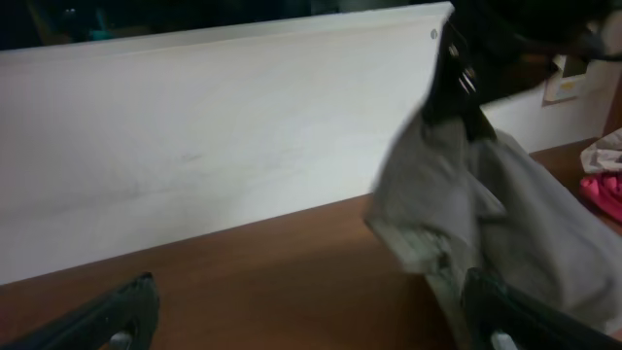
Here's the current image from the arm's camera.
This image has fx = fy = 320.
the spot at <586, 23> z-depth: 176 millimeters
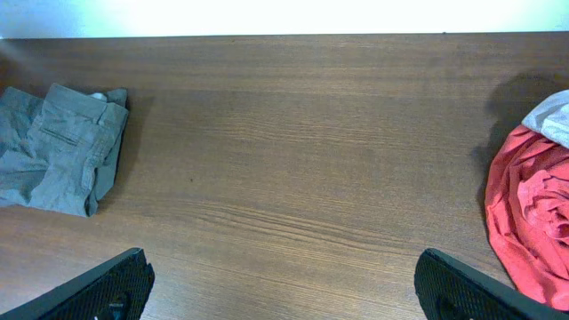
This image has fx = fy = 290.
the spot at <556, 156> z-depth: 380 millimeters
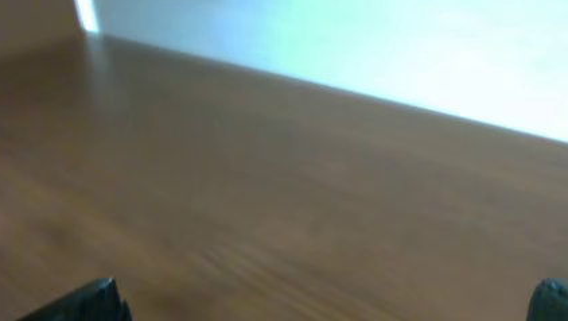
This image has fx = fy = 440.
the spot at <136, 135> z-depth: 633 millimeters
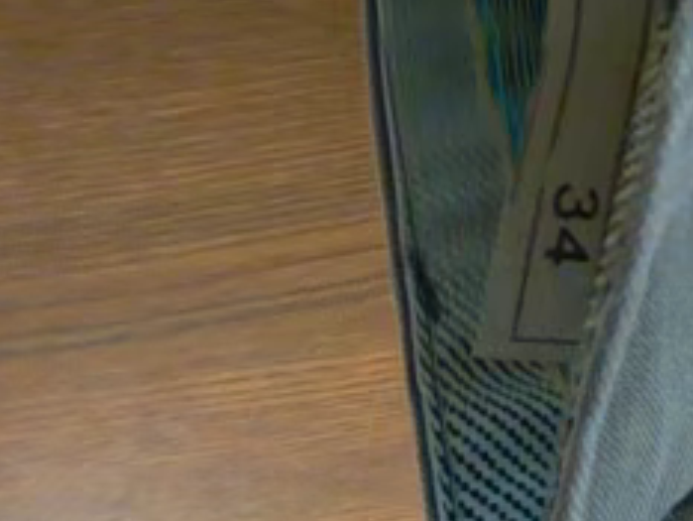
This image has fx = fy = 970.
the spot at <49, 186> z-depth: 267 millimeters
